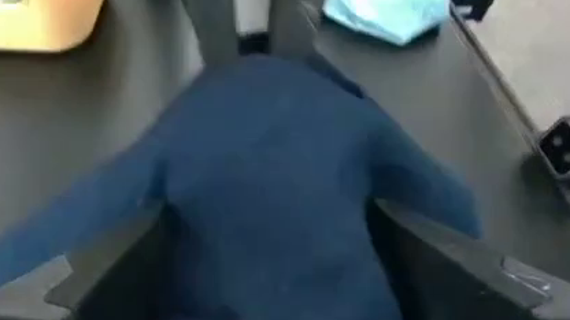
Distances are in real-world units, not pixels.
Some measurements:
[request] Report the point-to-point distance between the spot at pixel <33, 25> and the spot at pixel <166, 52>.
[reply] Around 14.6 centimetres
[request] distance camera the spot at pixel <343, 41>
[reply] Around 54.0 centimetres
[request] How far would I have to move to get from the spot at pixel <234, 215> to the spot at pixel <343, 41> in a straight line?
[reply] Around 47.3 centimetres
